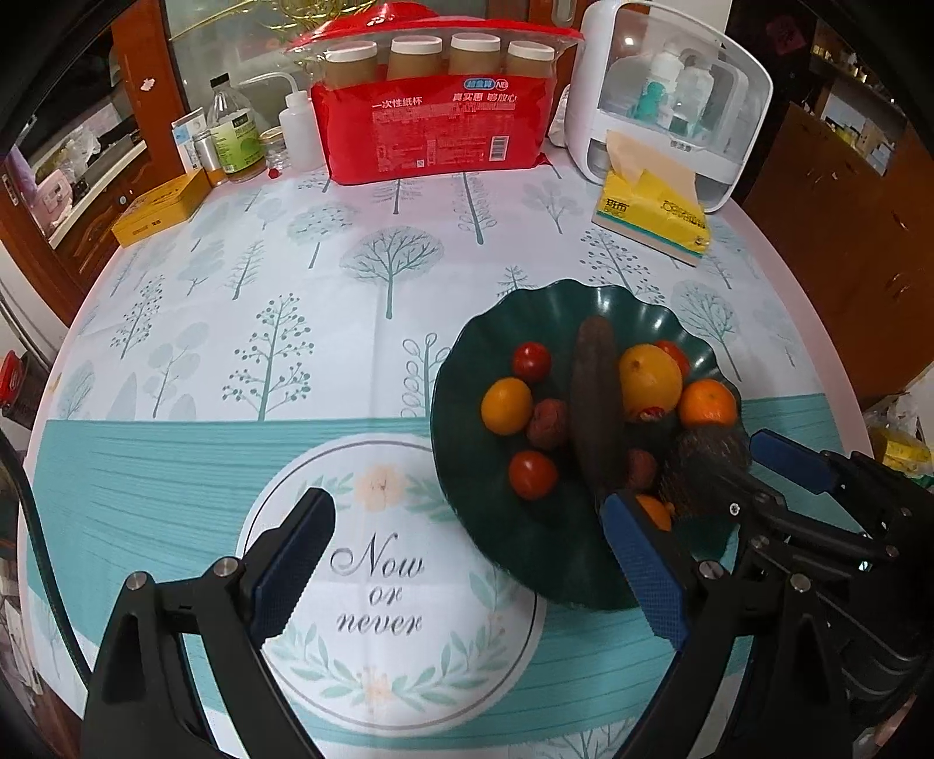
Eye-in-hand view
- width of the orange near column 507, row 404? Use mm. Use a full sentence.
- The true width of the orange near column 507, row 404 is 31 mm.
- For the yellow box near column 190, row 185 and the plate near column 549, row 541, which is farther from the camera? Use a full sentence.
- Of the yellow box near column 190, row 185 and the plate near column 549, row 541, the one sitting further away is the yellow box.
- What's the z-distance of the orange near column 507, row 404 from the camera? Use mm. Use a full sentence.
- The depth of the orange near column 507, row 404 is 217 mm.
